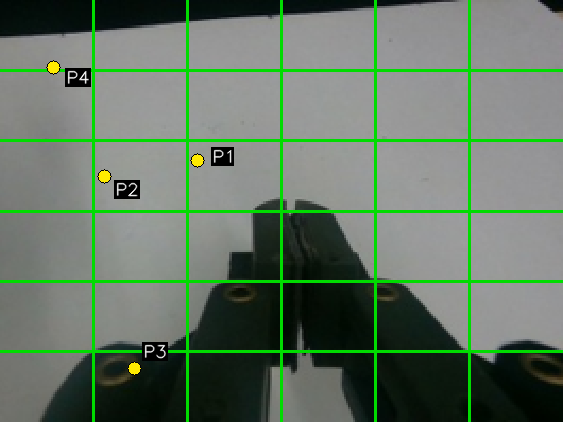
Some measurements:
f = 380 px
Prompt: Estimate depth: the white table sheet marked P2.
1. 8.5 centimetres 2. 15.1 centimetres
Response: 2. 15.1 centimetres

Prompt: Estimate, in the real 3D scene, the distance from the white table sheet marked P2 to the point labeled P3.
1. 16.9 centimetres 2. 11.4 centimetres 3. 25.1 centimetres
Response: 2. 11.4 centimetres

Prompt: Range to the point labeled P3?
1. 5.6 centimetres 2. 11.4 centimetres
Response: 1. 5.6 centimetres

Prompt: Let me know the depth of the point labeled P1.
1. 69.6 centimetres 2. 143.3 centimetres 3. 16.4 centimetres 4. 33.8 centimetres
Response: 3. 16.4 centimetres

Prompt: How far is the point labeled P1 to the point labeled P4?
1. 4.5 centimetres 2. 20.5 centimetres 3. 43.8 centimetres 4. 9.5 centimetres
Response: 4. 9.5 centimetres

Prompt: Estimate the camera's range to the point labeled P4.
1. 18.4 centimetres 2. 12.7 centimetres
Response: 1. 18.4 centimetres

